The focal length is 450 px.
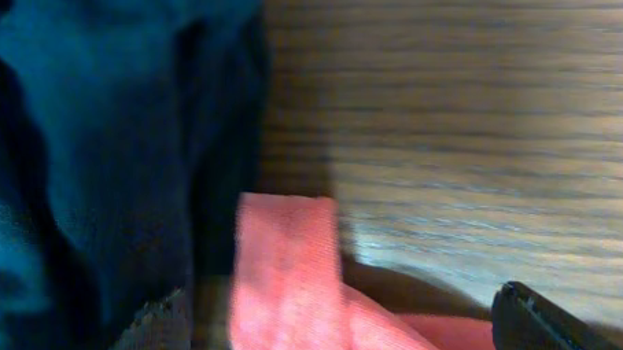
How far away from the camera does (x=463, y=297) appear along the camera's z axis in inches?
5.34

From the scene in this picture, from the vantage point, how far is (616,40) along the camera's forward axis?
0.118 m

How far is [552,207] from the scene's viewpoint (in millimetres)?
127

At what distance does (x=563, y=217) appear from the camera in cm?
12.7

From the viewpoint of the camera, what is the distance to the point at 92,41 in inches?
4.92

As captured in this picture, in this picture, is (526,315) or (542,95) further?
(542,95)

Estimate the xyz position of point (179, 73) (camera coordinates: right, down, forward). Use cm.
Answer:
(-3.8, -2.9, 12.9)

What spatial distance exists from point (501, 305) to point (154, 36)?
0.369 feet

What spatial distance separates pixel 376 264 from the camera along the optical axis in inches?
5.50

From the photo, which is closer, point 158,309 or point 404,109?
point 158,309

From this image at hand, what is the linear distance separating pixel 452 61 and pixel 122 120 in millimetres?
96

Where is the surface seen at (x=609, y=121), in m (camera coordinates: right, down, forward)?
(0.086, -0.015, 0.121)

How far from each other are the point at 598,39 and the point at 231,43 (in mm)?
107

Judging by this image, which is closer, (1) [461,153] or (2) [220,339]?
(1) [461,153]

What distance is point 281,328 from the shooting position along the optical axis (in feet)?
0.430

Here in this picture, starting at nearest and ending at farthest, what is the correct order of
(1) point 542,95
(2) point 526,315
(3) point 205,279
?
(2) point 526,315 → (1) point 542,95 → (3) point 205,279

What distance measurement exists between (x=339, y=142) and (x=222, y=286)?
6.1cm

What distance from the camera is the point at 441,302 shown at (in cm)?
13.7

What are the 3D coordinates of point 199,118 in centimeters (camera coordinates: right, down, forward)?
(-3.3, -1.7, 13.6)

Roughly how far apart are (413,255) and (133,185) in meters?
0.085

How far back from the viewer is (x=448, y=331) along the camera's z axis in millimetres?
136

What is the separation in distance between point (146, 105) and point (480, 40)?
98 millimetres

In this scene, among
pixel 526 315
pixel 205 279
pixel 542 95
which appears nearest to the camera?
pixel 526 315
